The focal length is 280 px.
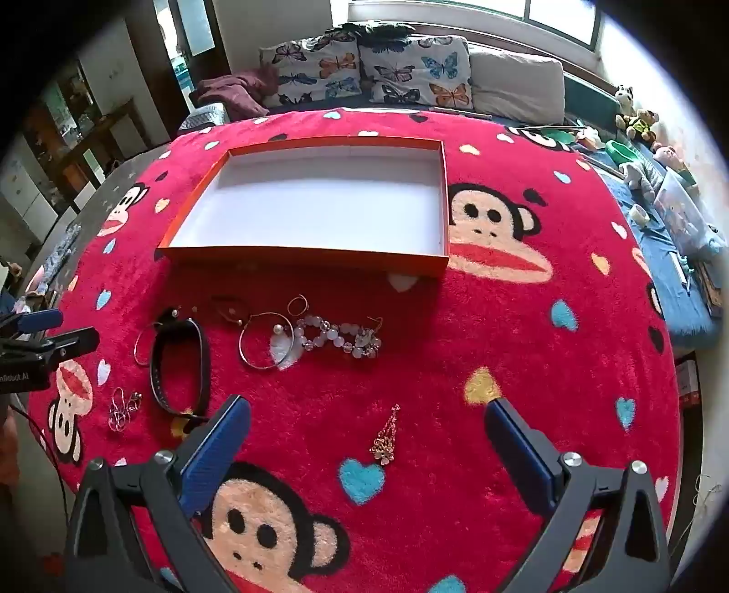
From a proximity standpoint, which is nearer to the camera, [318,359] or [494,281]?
[318,359]

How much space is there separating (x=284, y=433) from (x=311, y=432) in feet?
0.066

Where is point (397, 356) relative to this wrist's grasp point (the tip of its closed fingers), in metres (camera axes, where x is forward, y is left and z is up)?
(0.071, -0.022, 0.006)

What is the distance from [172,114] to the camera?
1547mm

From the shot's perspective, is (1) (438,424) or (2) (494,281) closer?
(1) (438,424)

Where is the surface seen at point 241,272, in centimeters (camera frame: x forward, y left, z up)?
(24.6, 11.8, 4.0)

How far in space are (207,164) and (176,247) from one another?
8.94 inches

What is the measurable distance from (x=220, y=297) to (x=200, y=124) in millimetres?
1274

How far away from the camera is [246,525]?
0.478 ft

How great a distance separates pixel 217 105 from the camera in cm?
92.4

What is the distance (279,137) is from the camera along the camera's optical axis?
1.214 ft

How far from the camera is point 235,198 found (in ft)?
0.979

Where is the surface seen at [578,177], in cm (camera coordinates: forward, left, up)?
(30.9, -33.9, 22.0)

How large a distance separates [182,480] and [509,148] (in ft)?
1.613

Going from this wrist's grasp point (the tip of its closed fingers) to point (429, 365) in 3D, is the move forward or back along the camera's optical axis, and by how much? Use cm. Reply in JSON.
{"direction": "forward", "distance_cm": 6.6}

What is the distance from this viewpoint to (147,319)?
0.232 meters

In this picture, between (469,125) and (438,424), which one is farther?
(469,125)

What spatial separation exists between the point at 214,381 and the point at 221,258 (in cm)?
11.8

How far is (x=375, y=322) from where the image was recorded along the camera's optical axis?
21.3 centimetres

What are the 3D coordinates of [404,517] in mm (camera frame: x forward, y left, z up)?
(148, -25, -132)

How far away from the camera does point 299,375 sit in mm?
198

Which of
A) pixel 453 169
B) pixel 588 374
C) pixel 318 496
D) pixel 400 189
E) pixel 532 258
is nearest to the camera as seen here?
pixel 318 496

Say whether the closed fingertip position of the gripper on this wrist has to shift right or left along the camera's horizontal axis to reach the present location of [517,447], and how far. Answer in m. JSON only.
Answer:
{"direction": "right", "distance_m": 0.049}

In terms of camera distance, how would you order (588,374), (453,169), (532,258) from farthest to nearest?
(453,169) > (532,258) > (588,374)

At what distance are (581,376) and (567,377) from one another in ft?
0.054

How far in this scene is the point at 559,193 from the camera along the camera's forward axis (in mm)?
284

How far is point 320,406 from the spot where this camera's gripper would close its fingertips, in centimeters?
7.1
